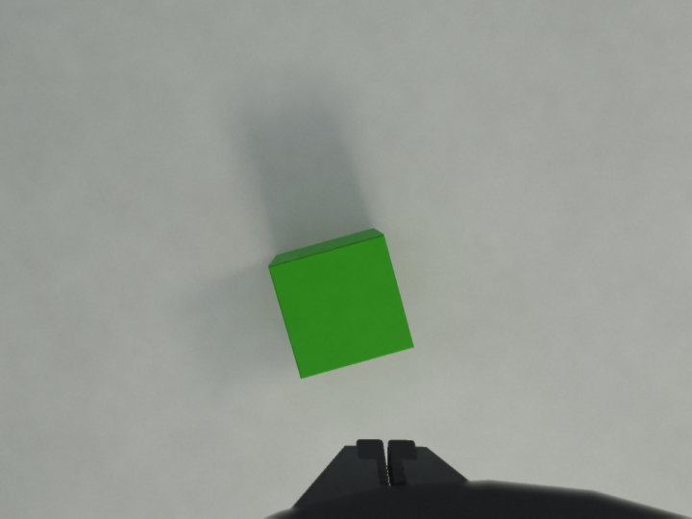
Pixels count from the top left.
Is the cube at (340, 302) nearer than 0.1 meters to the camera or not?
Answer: Nope.
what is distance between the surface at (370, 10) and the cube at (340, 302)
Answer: 0.127 meters.
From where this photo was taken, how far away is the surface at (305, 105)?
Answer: 0.263 meters.
